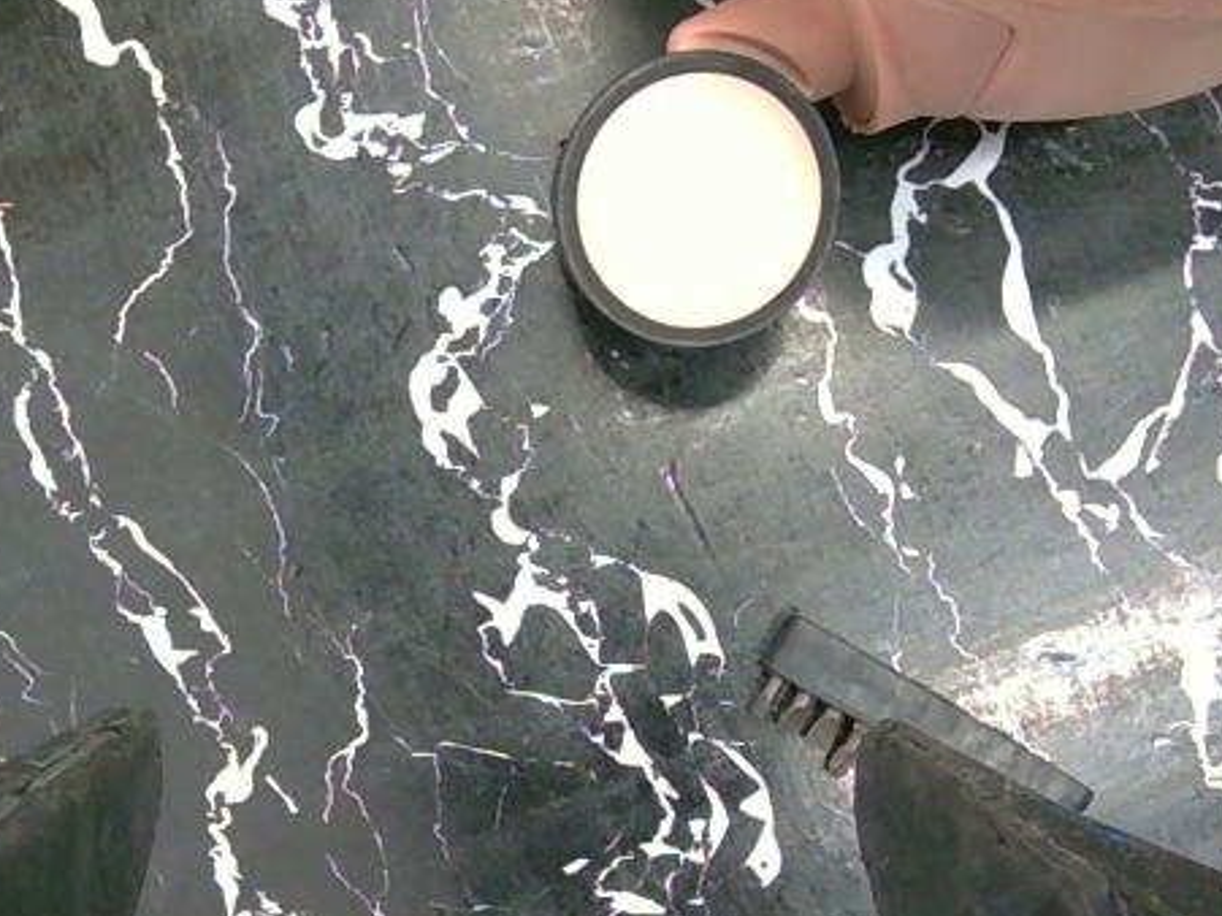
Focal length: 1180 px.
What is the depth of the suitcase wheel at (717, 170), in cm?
21.2
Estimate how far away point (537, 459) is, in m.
0.28
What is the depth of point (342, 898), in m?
0.29
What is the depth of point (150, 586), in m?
0.29
